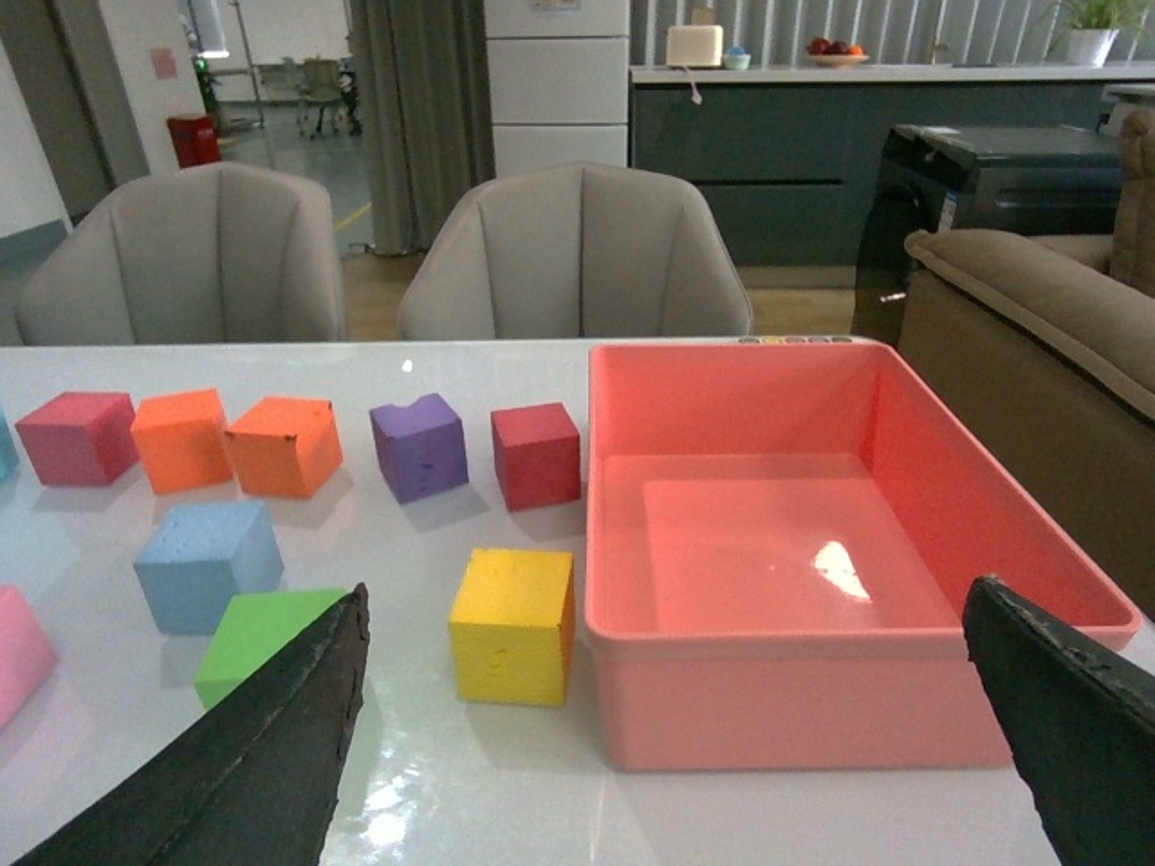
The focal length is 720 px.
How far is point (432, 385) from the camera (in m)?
0.78
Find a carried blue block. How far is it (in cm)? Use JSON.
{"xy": [213, 551], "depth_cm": 43.1}
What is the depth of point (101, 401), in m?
0.61
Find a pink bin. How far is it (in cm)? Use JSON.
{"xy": [800, 515], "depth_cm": 55.3}
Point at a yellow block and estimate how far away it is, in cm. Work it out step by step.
Pixel: (511, 621)
Endpoints: (507, 700), (516, 551)
Apparent size = √((516 - 507)² + (700 - 551)²) = 149 px
Physical size ≈ 8.3 cm
Distance = focal length · physical size / apparent size = 720 · 8.3 / 149 = 40.1 cm
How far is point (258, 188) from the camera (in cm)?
104.5
